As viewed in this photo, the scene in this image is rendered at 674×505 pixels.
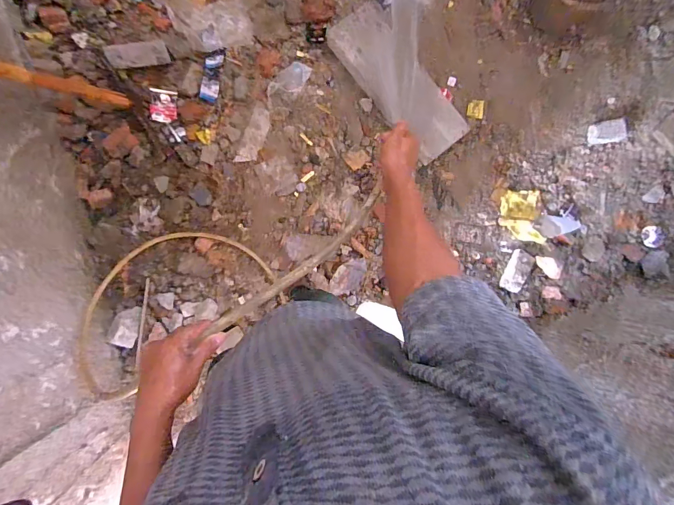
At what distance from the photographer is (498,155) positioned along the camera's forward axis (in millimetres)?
1422

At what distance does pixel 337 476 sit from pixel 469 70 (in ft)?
5.03

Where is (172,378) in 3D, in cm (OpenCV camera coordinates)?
(-19.4, 14.9, 43.8)

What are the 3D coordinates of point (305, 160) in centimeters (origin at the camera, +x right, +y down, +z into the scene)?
(-11.5, -34.0, 136.6)

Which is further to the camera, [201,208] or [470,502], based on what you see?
[201,208]

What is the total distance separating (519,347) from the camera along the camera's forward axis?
10.66 inches

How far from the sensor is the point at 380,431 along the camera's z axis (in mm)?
232

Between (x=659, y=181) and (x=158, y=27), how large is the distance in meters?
2.01

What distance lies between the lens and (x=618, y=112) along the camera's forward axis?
144.9cm

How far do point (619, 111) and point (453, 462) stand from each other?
1.76 metres

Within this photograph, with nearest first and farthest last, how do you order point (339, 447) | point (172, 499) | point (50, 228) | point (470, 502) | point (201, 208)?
point (470, 502) → point (339, 447) → point (172, 499) → point (50, 228) → point (201, 208)

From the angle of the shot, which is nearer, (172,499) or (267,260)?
(172,499)

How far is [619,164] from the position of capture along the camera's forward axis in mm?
1456

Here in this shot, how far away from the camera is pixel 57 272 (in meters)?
1.07

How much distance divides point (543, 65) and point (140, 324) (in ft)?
5.79

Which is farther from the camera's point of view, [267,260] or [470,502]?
[267,260]

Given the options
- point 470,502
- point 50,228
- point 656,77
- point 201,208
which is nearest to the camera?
point 470,502

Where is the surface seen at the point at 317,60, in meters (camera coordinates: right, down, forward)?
(-0.071, -0.707, 1.360)

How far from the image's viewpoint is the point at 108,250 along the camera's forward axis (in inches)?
52.25

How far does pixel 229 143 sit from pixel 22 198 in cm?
63.2

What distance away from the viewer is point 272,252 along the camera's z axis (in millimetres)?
1343

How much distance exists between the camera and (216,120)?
1.36 metres

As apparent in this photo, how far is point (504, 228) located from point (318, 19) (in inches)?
40.91
